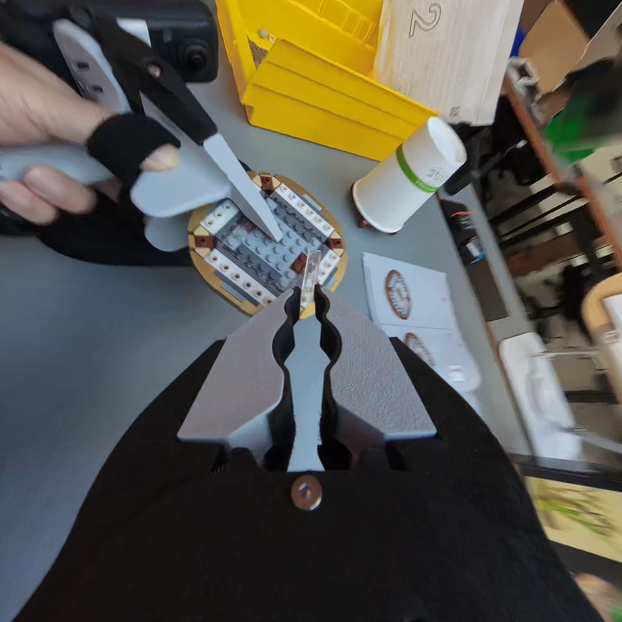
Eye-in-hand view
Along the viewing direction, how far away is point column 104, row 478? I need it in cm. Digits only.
5.6

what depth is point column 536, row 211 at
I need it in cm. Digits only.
270.6

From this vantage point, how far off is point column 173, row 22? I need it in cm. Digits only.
16.8

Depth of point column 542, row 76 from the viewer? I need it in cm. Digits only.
145.7

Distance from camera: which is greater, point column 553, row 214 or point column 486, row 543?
point column 553, row 214

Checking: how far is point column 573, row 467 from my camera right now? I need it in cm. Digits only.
31.2

